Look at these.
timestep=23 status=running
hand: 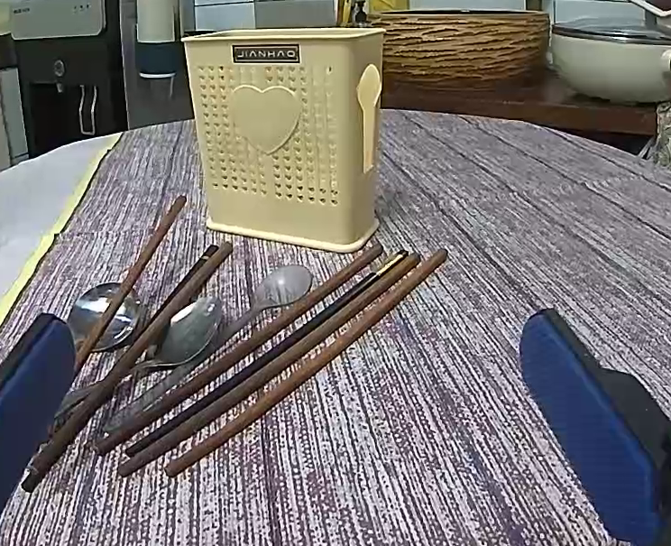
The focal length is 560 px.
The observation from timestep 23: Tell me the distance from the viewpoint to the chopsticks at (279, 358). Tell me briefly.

Depth: 28.5 cm.

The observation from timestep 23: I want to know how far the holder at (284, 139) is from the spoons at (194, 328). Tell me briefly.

Estimated: 15.4 cm.

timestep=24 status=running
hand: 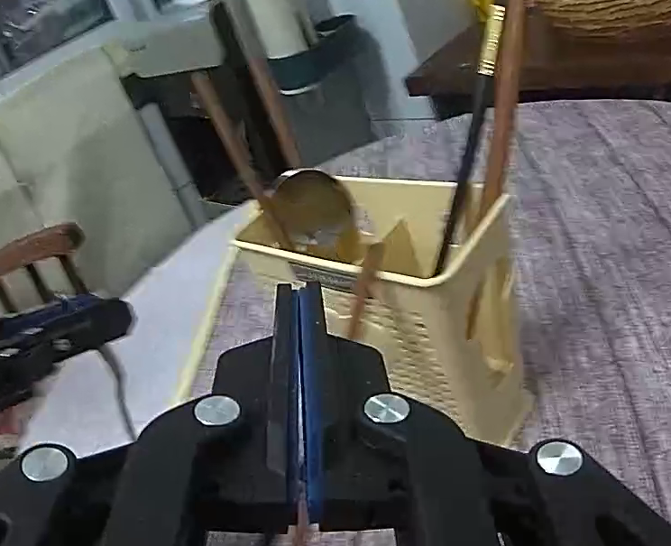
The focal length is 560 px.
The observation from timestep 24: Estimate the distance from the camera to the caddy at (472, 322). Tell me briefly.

24.5 cm from the camera.

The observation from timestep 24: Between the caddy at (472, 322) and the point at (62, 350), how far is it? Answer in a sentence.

That's roughly 17.5 cm.

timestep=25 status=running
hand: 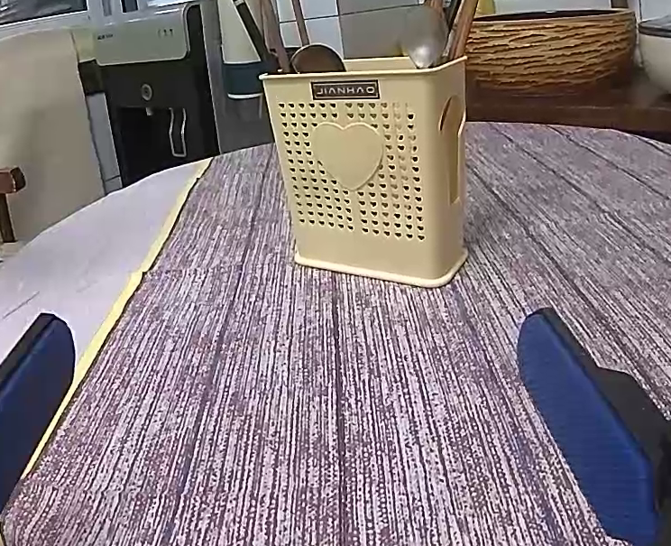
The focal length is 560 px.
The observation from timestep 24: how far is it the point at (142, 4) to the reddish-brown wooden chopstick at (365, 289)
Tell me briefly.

About 110.3 cm, straight-line.

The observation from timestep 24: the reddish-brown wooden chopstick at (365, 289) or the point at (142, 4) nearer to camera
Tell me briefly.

The reddish-brown wooden chopstick at (365, 289).

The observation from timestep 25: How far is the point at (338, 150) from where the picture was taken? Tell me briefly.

Estimated at 37.9 cm.

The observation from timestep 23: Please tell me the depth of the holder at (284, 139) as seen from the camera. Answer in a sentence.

It's 37.6 cm away.

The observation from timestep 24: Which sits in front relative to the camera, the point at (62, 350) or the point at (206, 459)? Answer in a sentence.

The point at (206, 459) is the nearer one.

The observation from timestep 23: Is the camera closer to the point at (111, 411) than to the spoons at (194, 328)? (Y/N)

Y.

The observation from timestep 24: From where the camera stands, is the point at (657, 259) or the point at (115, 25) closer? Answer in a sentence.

The point at (657, 259) is in front.

